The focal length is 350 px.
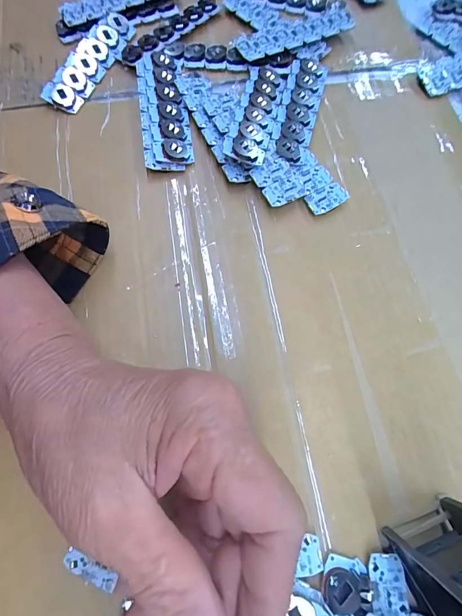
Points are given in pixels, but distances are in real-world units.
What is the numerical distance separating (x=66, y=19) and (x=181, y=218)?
0.707 ft

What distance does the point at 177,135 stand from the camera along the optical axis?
26.2 cm

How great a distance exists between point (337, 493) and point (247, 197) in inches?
7.78

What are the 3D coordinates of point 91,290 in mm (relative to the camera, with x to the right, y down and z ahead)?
(-91, -12, 230)

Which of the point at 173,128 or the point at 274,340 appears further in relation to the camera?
the point at 173,128

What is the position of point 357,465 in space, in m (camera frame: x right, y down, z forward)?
(0.071, 0.088, 0.198)

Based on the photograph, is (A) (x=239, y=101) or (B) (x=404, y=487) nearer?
(B) (x=404, y=487)

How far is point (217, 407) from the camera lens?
0.12 meters

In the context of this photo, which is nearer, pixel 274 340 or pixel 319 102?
pixel 274 340

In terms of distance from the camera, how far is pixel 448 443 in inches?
7.88

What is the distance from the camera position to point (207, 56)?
29.8 cm

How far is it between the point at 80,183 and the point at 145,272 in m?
0.10

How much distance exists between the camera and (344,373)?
0.21m

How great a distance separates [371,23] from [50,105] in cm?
29.0

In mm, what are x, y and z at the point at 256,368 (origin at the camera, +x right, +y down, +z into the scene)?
(15, 37, 216)

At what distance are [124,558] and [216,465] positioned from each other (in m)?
0.04

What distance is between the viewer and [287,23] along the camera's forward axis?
306 millimetres

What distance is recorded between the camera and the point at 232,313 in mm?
227

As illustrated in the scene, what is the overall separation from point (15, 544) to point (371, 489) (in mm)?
188

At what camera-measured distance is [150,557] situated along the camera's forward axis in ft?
0.37

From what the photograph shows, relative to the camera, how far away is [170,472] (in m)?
0.12

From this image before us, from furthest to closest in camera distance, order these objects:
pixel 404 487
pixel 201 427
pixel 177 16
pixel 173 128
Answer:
1. pixel 177 16
2. pixel 173 128
3. pixel 404 487
4. pixel 201 427

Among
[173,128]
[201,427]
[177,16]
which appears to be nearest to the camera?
[201,427]
